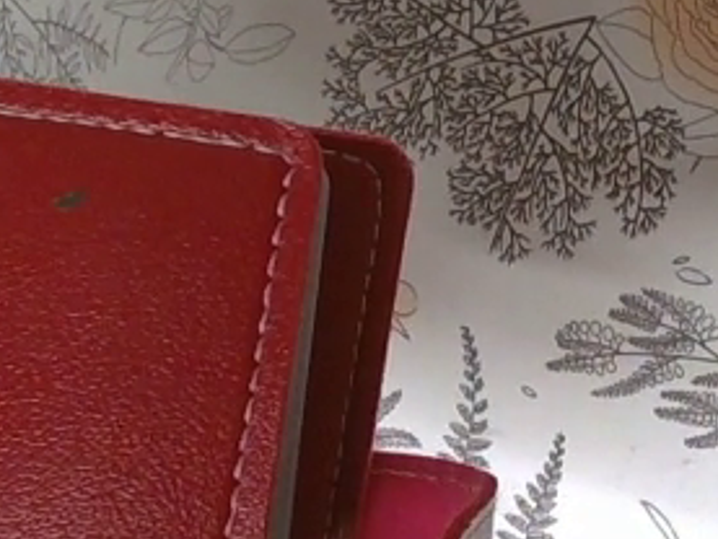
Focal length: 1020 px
sensor-to-point 584,273 distance ... 18.3 cm
camera range gap point 540,24 over point 250,470 ... 8.7 cm
lens-to-point 309,14 distance ... 21.9 cm
camera range to point 37,478 ... 10.2 cm
